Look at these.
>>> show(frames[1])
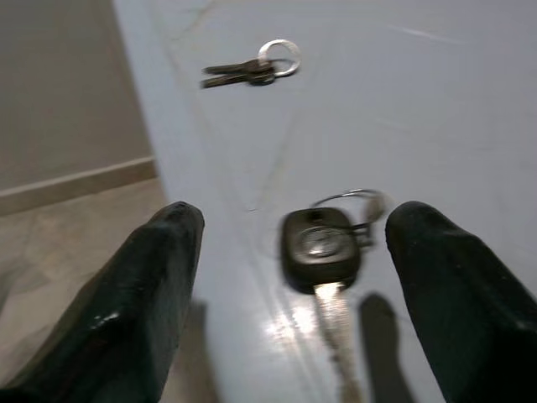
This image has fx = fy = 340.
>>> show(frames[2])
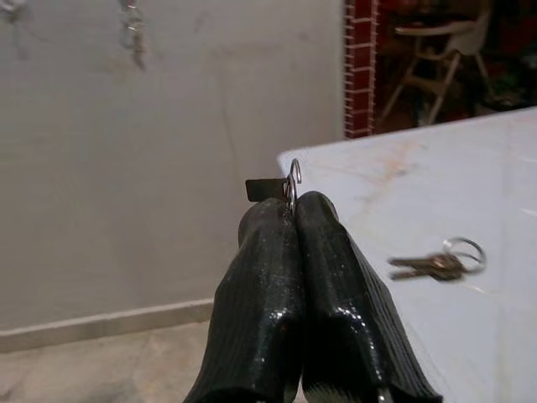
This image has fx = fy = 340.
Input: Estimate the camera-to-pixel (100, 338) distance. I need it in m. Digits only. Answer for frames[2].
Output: 1.099
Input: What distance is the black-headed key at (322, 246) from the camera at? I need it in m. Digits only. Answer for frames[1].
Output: 0.135
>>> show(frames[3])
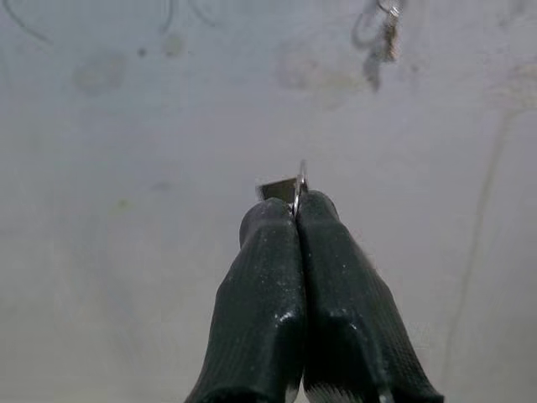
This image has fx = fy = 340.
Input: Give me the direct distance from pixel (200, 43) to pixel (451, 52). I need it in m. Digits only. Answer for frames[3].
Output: 0.294
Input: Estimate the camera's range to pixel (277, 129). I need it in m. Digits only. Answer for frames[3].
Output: 0.440
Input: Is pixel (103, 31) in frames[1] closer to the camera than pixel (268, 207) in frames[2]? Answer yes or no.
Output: No
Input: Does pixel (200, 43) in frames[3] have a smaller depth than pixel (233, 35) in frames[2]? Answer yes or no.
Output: Yes
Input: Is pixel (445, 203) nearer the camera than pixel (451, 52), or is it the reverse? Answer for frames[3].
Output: pixel (451, 52)
